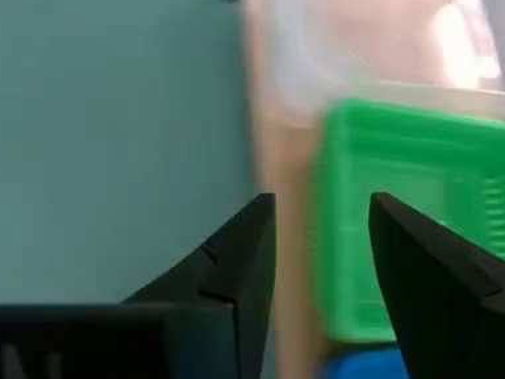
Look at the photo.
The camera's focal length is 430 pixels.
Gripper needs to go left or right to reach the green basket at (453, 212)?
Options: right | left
right
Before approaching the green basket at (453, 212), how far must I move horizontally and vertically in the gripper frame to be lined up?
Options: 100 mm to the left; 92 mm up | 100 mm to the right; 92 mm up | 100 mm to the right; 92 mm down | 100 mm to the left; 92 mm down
100 mm to the right; 92 mm down
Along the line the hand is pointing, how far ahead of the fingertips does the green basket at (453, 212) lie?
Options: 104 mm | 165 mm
165 mm
